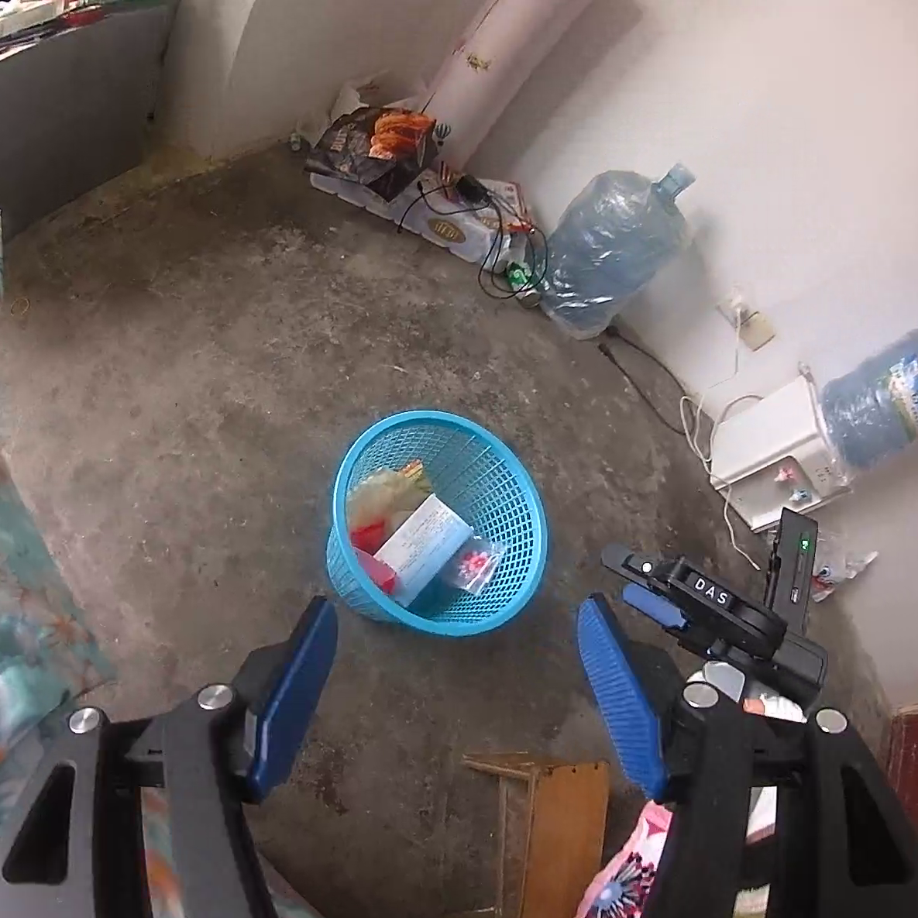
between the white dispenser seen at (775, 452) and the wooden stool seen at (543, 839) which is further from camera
The white dispenser
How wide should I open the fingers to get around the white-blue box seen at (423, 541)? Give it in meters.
0.073 m
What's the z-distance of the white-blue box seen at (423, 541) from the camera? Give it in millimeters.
583 mm
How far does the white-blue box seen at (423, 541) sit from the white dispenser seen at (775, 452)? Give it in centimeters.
97.5 cm
